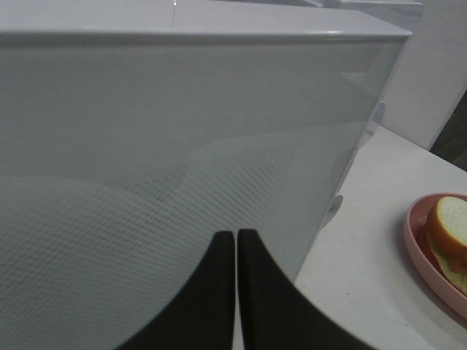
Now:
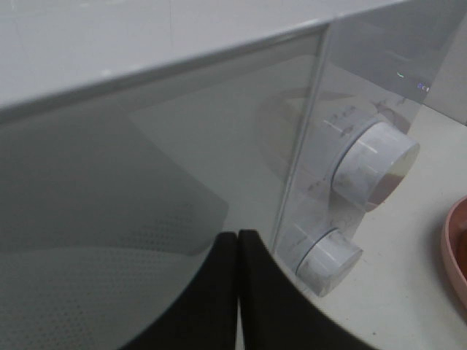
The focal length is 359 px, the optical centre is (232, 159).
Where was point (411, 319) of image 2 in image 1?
[379, 286]
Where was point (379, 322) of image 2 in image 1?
[352, 286]
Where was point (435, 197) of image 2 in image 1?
[399, 200]
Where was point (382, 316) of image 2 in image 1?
[355, 282]
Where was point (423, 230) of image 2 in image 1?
[389, 223]
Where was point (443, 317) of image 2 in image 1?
[405, 286]
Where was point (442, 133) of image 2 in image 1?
[406, 154]
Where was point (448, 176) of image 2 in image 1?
[410, 185]
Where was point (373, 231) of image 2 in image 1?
[348, 221]
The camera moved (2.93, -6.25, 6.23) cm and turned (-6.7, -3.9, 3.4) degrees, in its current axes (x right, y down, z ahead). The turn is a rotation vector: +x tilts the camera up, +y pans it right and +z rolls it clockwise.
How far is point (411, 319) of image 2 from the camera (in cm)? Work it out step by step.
Same point in image 1: (379, 286)
Lens distortion: small
Corrected for the turn = (379, 286) rotated by (6.7, 3.9, -3.4) degrees = (409, 234)
Shift in y = 234 - 319 = -85 px
Pixels from centre = 234 - 159 = 75 px
Depth = (focal length * move down - pixels from centre * move ahead) / shift = (359 * (-6.25) - 75 * 6.23) / (-85) = (-2243.75 - 467.25) / (-85) = -2711 / (-85) = 31.9 cm
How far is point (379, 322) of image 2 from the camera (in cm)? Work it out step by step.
Same point in image 1: (352, 286)
Lens distortion: small
Corrected for the turn = (352, 286) rotated by (6.7, 3.9, -3.4) degrees = (382, 235)
Shift in y = 235 - 322 = -87 px
Pixels from centre = 235 - 159 = 76 px
Depth = (focal length * move down - pixels from centre * move ahead) / shift = (359 * (-6.25) - 76 * 6.23) / (-87) = (-2243.75 - 473.48) / (-87) = -2717.23 / (-87) = 31.2 cm
